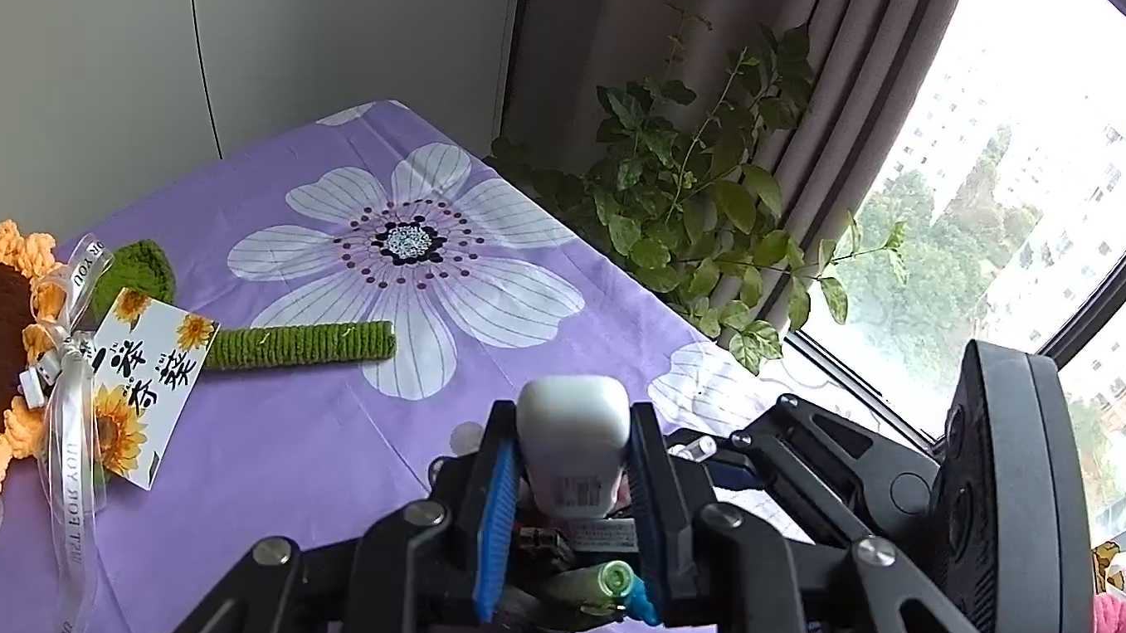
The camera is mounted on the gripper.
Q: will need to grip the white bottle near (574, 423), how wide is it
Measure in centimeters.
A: 2.3cm
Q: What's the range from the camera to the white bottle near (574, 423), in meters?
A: 0.106m
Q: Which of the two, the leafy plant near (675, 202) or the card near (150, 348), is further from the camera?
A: the leafy plant
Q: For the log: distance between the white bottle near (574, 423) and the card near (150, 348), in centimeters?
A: 27.0cm
